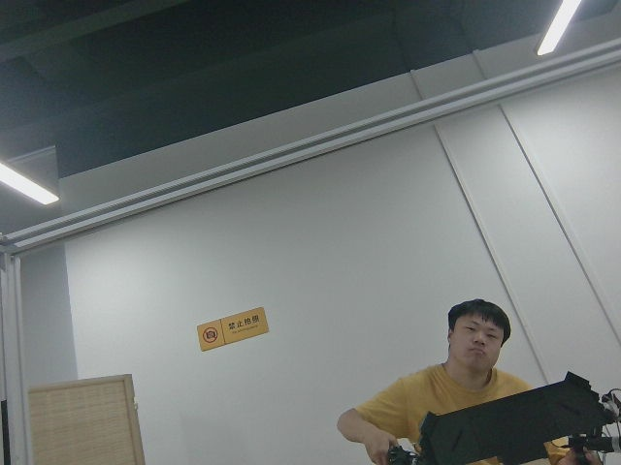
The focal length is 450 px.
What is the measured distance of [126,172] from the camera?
3.023 m

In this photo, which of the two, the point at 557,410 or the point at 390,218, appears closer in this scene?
the point at 557,410

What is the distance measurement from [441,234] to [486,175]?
45.4 centimetres

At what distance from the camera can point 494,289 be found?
2.453 meters

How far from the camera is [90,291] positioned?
2.832 meters

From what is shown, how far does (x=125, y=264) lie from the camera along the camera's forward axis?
2.854 m

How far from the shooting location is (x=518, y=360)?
7.643 ft

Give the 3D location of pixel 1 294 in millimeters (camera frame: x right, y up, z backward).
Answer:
(-476, -91, -692)

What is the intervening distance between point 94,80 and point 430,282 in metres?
2.558

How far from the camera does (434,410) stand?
5.082ft

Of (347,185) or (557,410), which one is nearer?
(557,410)

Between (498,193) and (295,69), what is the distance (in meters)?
1.570

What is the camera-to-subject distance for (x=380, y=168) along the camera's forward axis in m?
2.776

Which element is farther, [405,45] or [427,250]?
[405,45]

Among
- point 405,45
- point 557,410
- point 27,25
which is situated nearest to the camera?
point 557,410

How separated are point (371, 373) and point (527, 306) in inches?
35.56

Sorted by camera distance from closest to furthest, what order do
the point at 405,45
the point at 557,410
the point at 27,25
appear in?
the point at 557,410 → the point at 27,25 → the point at 405,45

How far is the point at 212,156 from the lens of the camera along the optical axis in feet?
9.800

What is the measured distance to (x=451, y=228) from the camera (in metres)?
2.590

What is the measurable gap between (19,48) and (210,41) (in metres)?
1.117

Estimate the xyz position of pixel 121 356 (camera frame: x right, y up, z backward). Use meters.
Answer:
(-1.121, -0.717, -2.673)

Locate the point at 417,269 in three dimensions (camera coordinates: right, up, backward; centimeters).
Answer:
(60.3, -19.5, -255.1)

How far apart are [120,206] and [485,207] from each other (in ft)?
7.519
